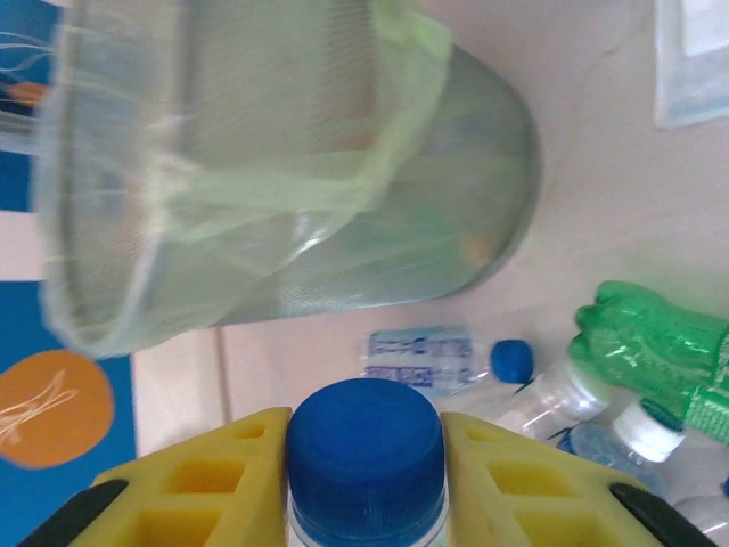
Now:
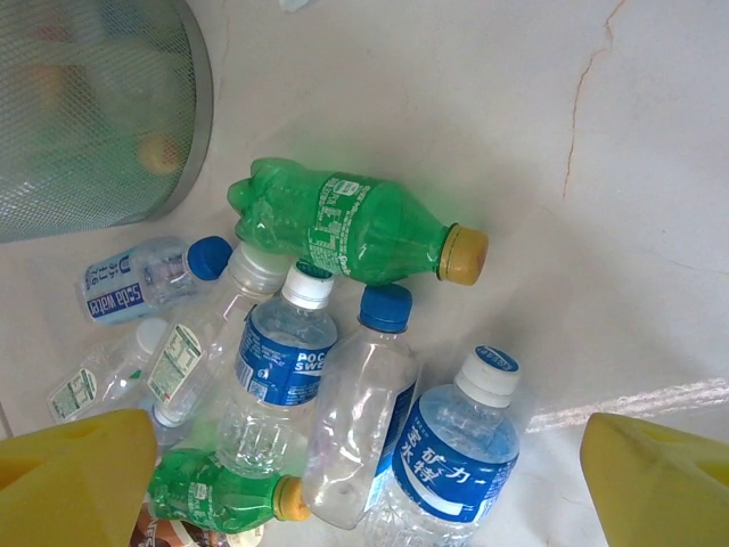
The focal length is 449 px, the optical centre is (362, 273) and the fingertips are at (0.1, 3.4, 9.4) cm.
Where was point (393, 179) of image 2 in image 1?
out of view
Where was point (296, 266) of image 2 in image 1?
[641, 405]
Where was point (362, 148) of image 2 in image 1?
out of view
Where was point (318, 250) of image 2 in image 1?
[704, 411]
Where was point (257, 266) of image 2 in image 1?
[583, 390]
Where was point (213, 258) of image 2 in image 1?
[520, 362]
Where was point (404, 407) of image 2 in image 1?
out of view
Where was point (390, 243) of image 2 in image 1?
out of view
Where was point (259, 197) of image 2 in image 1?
[616, 328]
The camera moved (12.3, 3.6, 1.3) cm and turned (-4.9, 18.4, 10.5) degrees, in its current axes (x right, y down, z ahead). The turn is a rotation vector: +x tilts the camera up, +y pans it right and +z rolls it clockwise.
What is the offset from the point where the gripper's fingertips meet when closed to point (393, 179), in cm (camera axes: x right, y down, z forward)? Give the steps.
Match in image 1: out of view, so can't triangulate
Estimated depth ~ 28.8 cm
Right of the camera = (x - centre x) * depth / focal length = (393 - 362) * 28.8 / 449 = 2.0 cm
Down from the camera = (y - centre y) * depth / focal length = (179 - 273) * 28.8 / 449 = -6.0 cm
From the fingertips = (right, down, depth) - fingertips = (2.0, -6.0, 28.8) - (0.1, 3.4, 9.4) = (1.9, -9.4, 19.4) cm
Between the fingers? no
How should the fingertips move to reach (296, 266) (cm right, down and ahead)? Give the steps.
Match in image 1: (641, 405)
Lens distortion: small
With the camera's turn undone = (641, 405) rotated by (4.9, -18.4, -10.5) degrees = (480, 317)
Shift in x = 480 - 296 = 184 px
Pixels from centre = 480 - 362 = 118 px
Depth = (focal length * move right - pixels from centre * move ahead) / shift = (449 * 12.3 - 118 * 1.3) / 184 = (5522.7 - 153.4) / 184 = 5369.3 / 184 = 29.2 cm
Right of the camera = (x - centre x) * depth / focal length = (296 - 362) * 29.2 / 449 = -4.3 cm
Down from the camera = (y - centre y) * depth / focal length = (266 - 273) * 29.2 / 449 = -0.5 cm
From the fingertips = (right, down, depth) - fingertips = (-4.3, -0.5, 29.2) - (0.1, 3.4, 9.4) = (-4.4, -3.9, 19.8) cm
Between the fingers? no
